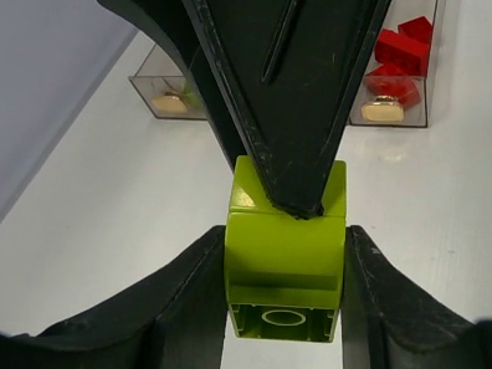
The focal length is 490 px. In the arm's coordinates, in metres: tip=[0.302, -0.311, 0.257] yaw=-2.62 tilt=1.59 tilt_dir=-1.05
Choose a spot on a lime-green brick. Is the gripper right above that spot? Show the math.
Lime-green brick: at (285, 261)
Going straight down, the gripper lands at: (280, 237)
Error right in the image ≈ 0.006 m
Error up in the image ≈ -0.016 m
Image right, in the arm's axes = (cos(yaw), sin(yaw)) = (cos(-2.62), sin(-2.62)) = (-0.867, -0.498)
Image up, in the arm's axes = (-sin(yaw), cos(yaw)) = (0.498, -0.867)
Move = error right × image right + error up × image up = 0.006 × (-0.867, -0.498) + (-0.016) × (0.498, -0.867) = (-0.013, 0.011) m
Goal = tip + move = (0.302, -0.311) + (-0.013, 0.011) = (0.289, -0.300) m
Distance to move = √((-0.013)² + 0.011²) = 0.017 m
Lined up (within 0.02 m)? 0.017 < 0.02, so yes
